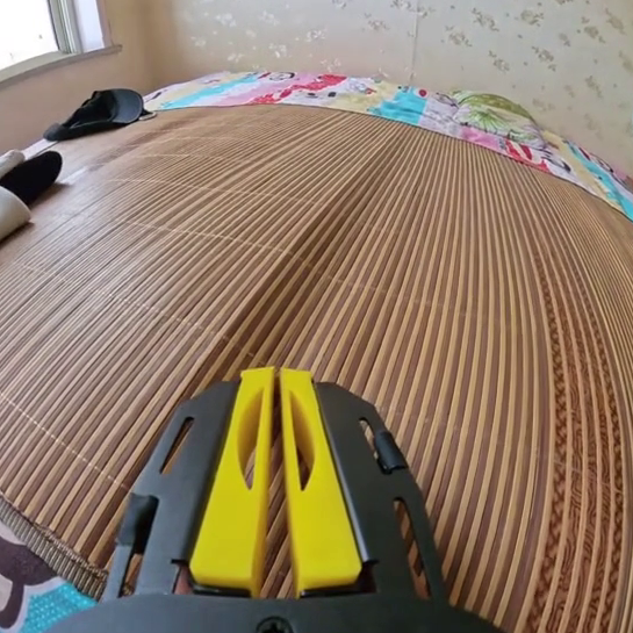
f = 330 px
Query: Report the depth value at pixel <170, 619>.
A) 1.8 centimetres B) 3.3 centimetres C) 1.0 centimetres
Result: B
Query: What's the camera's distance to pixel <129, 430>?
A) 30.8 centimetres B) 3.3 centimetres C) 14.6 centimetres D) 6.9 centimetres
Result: C
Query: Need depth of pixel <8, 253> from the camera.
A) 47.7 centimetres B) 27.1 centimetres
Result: B
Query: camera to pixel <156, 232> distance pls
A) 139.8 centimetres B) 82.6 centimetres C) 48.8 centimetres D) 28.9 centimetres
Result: D
